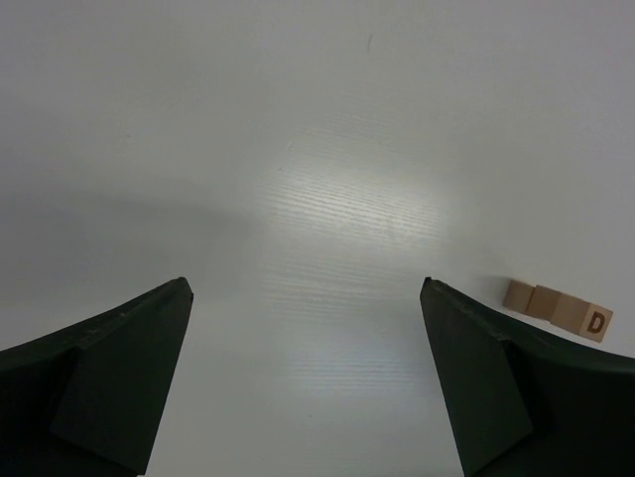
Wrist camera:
Q: To push the wood block at (519, 292) toward the gripper, which side of it should your hand go on, right or left, as seen from the camera?
A: Right.
Q: The wood block at (519, 292) sits toward which compass direction, west or east, if this photo was taken with the camera level and looking south?
A: West.
Q: If you cut the photo in half but wanted to keep the plain light-tan wood cube at (576, 315), which half would you keep, left or right?
A: Right.
Q: Suppose the picture is rotated 270 degrees clockwise. Is the plain light-tan wood cube at (576, 315) then in the bottom or top half?
A: Top.
